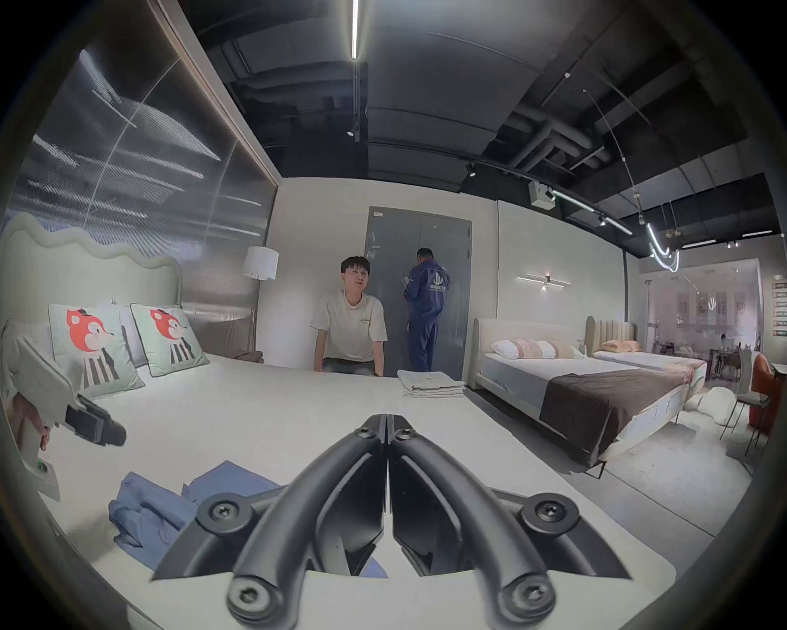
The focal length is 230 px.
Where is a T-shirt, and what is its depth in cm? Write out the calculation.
Position in the image: (353, 327)
Endpoints: (311, 320), (385, 329)
Size in the image = √((385 - 311)² + (329 - 320)²) = 75 px
Physical size ≈ 48.9 cm
Depth = focal length × physical size / size in the image = 230 × 48.9 / 75 = 150.0 cm
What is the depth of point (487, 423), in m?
0.76
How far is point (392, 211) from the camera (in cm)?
291.0
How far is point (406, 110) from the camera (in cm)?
159.8
